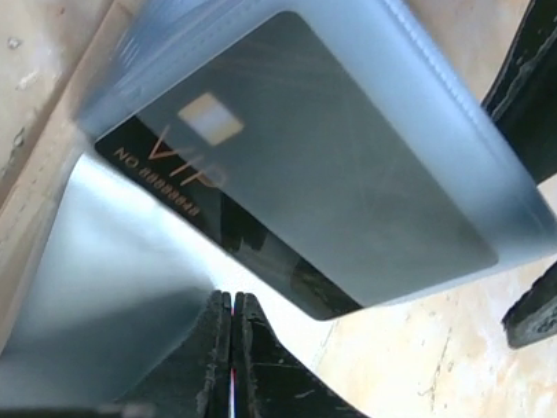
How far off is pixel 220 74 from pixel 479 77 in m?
0.134

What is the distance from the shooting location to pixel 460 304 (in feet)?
0.743

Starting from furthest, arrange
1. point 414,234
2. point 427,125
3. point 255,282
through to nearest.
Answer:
point 255,282, point 414,234, point 427,125

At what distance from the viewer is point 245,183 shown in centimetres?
13.0

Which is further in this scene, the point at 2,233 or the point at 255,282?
the point at 255,282

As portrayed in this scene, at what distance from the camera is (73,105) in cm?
12.4

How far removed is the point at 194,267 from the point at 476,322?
0.441 feet

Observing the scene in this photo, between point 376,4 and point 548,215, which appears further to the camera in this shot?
point 548,215

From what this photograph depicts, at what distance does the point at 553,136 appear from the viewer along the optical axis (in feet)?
0.481

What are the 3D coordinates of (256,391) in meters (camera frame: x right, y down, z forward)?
(-0.003, 0.026, 0.085)

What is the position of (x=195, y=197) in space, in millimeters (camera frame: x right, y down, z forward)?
(-19, -3, 135)

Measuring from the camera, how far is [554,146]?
14.9 cm

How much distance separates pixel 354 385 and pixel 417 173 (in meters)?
0.097

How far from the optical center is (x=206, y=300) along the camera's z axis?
137mm

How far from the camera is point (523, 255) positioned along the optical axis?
139 millimetres

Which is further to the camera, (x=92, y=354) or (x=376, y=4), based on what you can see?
(x=92, y=354)

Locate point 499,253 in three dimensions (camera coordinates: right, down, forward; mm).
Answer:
(50, 10, 138)

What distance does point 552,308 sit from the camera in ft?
0.408

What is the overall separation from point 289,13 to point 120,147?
0.048 meters

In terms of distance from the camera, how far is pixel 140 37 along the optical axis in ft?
0.424

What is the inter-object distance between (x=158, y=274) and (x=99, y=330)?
19 mm

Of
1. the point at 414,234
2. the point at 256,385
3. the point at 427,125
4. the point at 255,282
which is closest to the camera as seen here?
the point at 256,385

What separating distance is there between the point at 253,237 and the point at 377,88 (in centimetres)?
5.1
